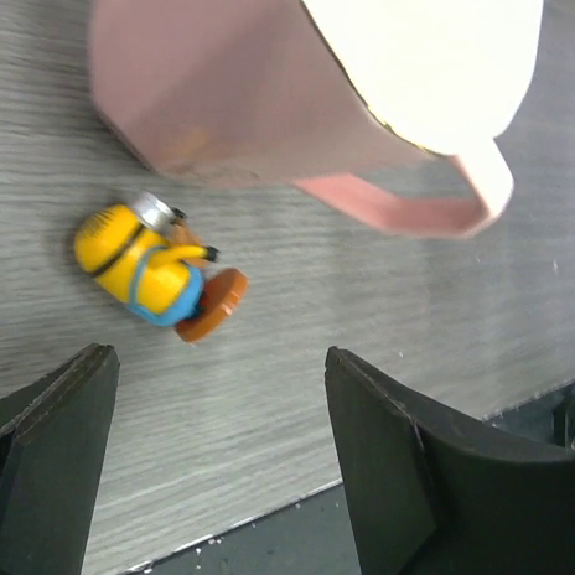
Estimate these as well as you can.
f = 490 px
The yellow figurine at (150, 269) less wide than 1.7 inches? Yes.
Can you tell how far the yellow figurine at (150, 269) is from the camera? 6 inches.
length the yellow figurine at (150, 269) please 2 inches.
